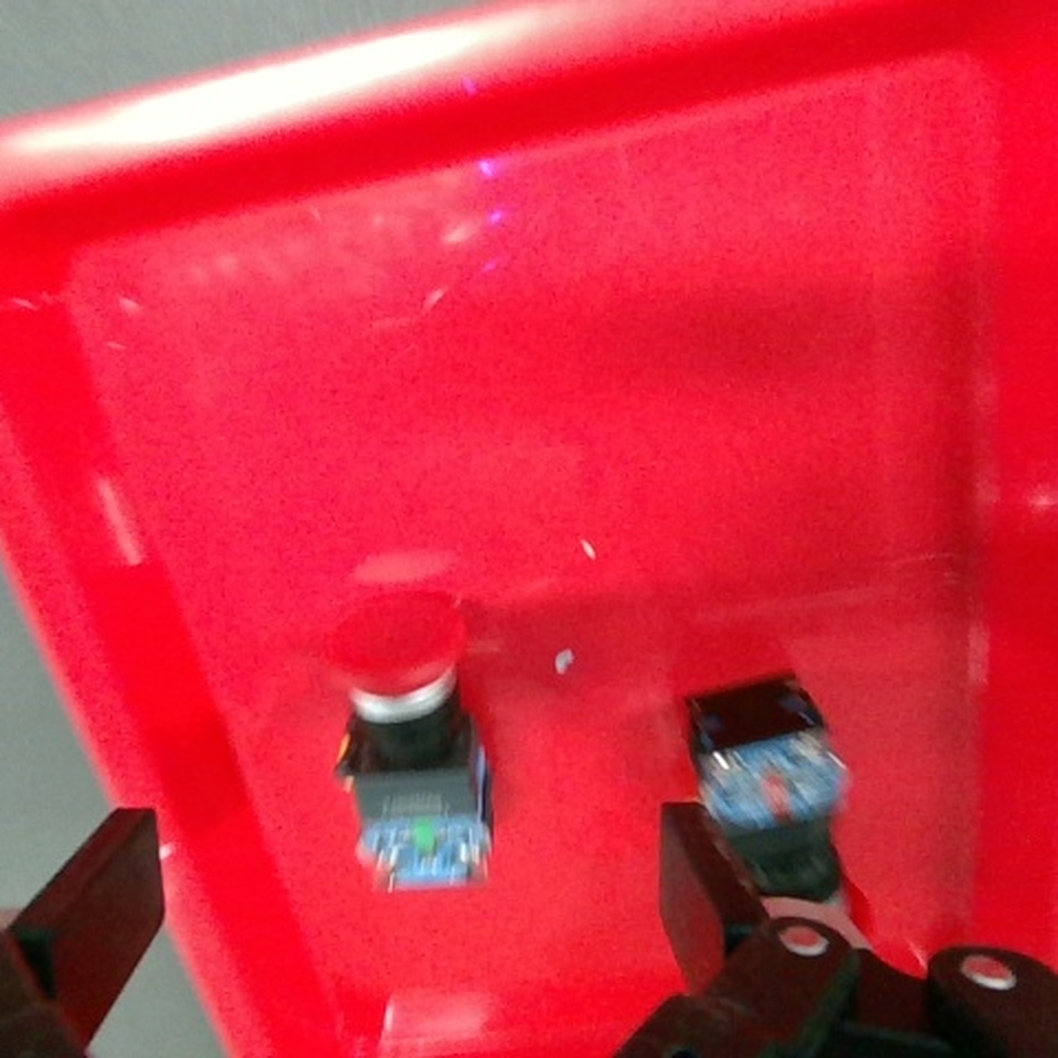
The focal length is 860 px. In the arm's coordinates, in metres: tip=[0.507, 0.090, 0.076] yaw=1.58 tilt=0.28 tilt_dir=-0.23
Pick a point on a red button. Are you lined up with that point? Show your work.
Red button: pixel (400, 640)
Going straight down, the gripper lands at: (441, 703)
Offset right in the image ≈ -0.014 m
Offset up in the image ≈ 0.006 m
Image right, in the arm's axes = (cos(yaw), sin(yaw)) = (cos(1.58), sin(1.58)) = (-0.009, 1.000)
Image up, in the arm's axes = (-sin(yaw), cos(yaw)) = (-1.000, -0.009)
Move = offset right × image right + offset up × image up = -0.014 × (-0.009, 1.000) + 0.006 × (-1.000, -0.009) = (-0.006, -0.014) m
New position = tip + move = (0.507, 0.090) + (-0.006, -0.014) = (0.501, 0.076) m
Length of the move = √((-0.006)² + (-0.014)²) = 0.015 m
Lined up (within 0.02 m)? 0.015 < 0.02, so yes
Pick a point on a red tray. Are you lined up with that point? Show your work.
Red tray: pixel (713, 340)
Going straight down, the gripper lands at: (441, 703)
Offset right in the image ≈ 0.066 m
Offset up in the image ≈ 0.087 m
Image right, in the arm's axes = (cos(yaw), sin(yaw)) = (cos(1.58), sin(1.58)) = (-0.009, 1.000)
Image up, in the arm's axes = (-sin(yaw), cos(yaw)) = (-1.000, -0.009)
Move = offset right × image right + offset up × image up = 0.066 × (-0.009, 1.000) + 0.087 × (-1.000, -0.009) = (-0.088, 0.065) m
New position = tip + move = (0.507, 0.090) + (-0.088, 0.065) = (0.419, 0.155) m
Length of the move = √((-0.088)² + 0.065²) = 0.109 m
Lined up (within 0.02 m)? 0.109 ≥ 0.02, so no
